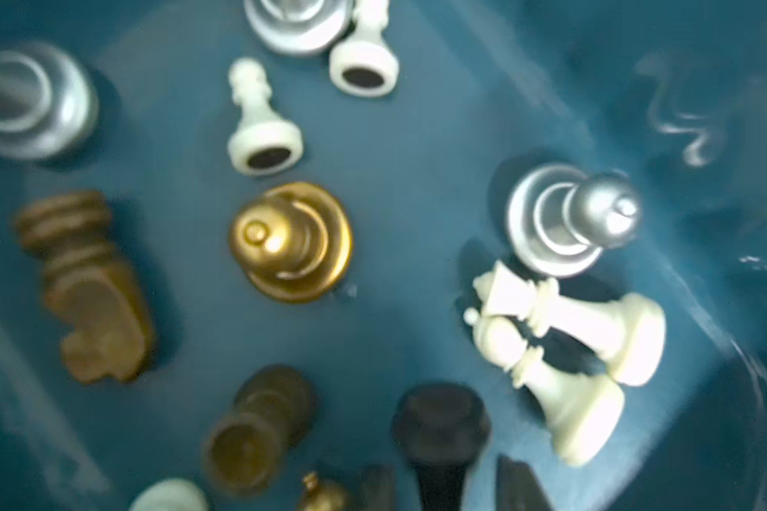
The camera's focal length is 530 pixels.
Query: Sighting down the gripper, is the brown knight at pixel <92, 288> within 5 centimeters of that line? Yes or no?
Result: No
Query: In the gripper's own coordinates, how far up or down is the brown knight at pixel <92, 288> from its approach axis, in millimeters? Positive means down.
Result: -22
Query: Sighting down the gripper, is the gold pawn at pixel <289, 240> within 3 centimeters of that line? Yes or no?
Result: No
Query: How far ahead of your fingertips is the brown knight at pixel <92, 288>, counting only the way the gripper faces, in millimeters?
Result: 25
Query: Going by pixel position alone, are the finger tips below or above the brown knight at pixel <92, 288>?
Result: Below
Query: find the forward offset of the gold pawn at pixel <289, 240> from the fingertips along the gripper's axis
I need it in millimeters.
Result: 15
